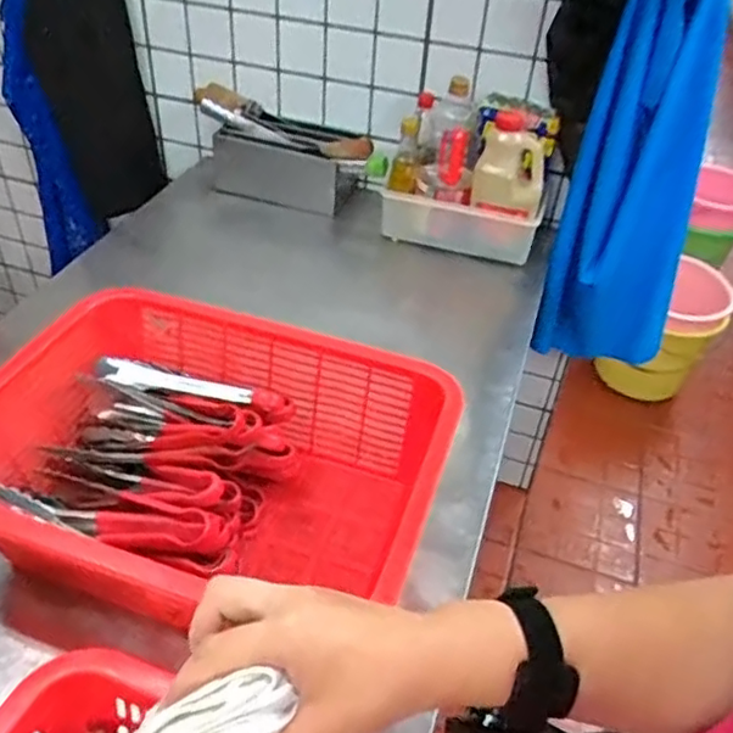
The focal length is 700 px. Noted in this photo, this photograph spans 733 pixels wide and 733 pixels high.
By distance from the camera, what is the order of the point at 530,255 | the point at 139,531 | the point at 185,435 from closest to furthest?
the point at 139,531, the point at 185,435, the point at 530,255

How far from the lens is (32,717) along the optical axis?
0.524 m

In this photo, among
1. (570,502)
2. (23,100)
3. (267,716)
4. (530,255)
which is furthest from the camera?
(570,502)

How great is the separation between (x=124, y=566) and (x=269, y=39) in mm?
1052

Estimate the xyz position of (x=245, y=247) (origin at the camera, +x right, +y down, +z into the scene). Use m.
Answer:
(-0.222, -0.218, 1.276)

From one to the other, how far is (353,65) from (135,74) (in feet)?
1.589

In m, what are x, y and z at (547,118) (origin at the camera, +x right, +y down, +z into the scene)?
(0.303, -0.416, 1.166)

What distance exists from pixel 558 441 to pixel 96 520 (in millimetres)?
1673

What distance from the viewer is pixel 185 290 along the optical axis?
126.8 cm

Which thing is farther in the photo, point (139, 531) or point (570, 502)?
point (570, 502)

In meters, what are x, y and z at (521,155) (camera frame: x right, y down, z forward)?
(0.257, -0.350, 1.151)

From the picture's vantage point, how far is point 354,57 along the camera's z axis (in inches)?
49.64

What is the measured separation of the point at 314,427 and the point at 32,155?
1.145m

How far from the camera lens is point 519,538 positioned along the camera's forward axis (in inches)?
67.96

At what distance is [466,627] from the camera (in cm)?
38.5

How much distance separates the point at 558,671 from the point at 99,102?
148.8cm

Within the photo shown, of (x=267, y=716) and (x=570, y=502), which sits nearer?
(x=267, y=716)

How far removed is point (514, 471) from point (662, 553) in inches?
16.38

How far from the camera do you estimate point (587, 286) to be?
1.278m

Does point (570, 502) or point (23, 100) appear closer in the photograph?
point (23, 100)

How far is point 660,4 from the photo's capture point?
0.811 meters

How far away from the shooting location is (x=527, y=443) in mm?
1695

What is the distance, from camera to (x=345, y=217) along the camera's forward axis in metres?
1.307
